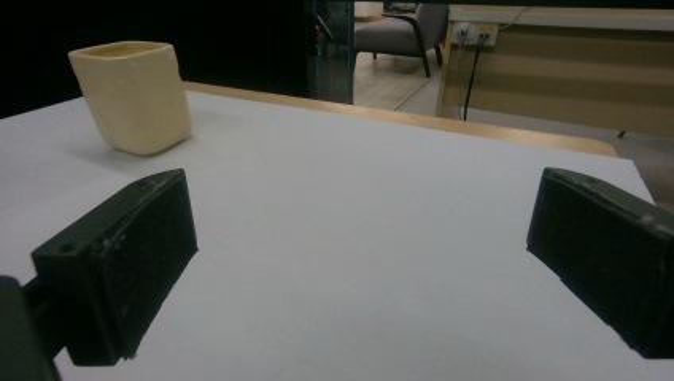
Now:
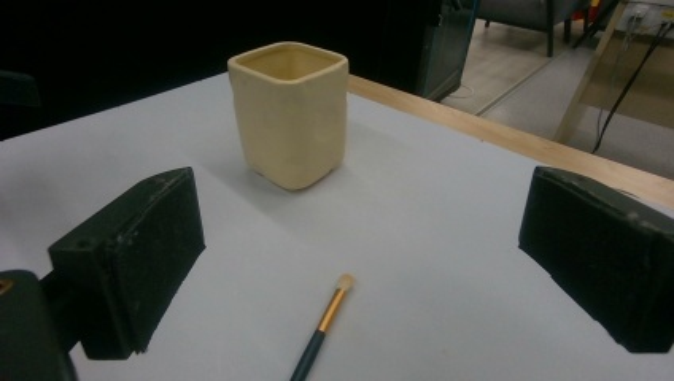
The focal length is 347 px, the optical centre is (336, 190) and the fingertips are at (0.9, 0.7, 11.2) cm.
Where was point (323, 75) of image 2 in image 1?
[148, 54]
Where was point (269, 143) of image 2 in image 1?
[115, 114]
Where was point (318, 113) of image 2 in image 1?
[151, 85]
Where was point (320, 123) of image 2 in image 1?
[152, 91]
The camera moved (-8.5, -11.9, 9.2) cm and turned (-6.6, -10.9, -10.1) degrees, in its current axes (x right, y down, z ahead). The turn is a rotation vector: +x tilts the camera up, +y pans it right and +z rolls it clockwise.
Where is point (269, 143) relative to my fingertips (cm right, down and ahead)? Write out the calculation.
Match in image 1: (115, 114)
Lens distortion: small
Without the rotation = (115, 114) rotated by (6.6, 10.9, 10.1) degrees = (211, 50)
Disparity in y = 50 - 143 = -93 px
Pixels from centre = 50 - 190 = -140 px
Depth = (focal length * move down - pixels from centre * move ahead) / disparity = (347 * (-11.9) - (-140) * 9.2) / (-93) = (-4129.3 - (-1288)) / (-93) = -2841.3 / (-93) = 30.6 cm
Right of the camera = (x - centre x) * depth / focal length = (269 - 336) * 30.6 / 347 = -5.9 cm
Down from the camera = (y - centre y) * depth / focal length = (143 - 190) * 30.6 / 347 = -4.1 cm
From the fingertips = (right, down, depth) - fingertips = (-5.9, -4.1, 30.6) - (0.9, 0.7, 11.2) = (-6.8, -4.8, 19.4) cm
Between the fingers? no
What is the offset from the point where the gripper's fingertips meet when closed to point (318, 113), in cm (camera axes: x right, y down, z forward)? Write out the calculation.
Match in image 1: (151, 85)
Lens distortion: small
Without the rotation = (151, 85) rotated by (6.6, 10.9, 10.1) degrees = (246, 25)
Disparity in y = 25 - 113 = -88 px
Pixels from centre = 25 - 190 = -165 px
Depth = (focal length * move down - pixels from centre * move ahead) / disparity = (347 * (-11.9) - (-165) * 9.2) / (-88) = (-4129.3 - (-1518)) / (-88) = -2611.3 / (-88) = 29.7 cm
Right of the camera = (x - centre x) * depth / focal length = (318 - 336) * 29.7 / 347 = -1.5 cm
Down from the camera = (y - centre y) * depth / focal length = (113 - 190) * 29.7 / 347 = -6.6 cm
From the fingertips = (right, down, depth) - fingertips = (-1.5, -6.6, 29.7) - (0.9, 0.7, 11.2) = (-2.4, -7.3, 18.5) cm
Between the fingers? no
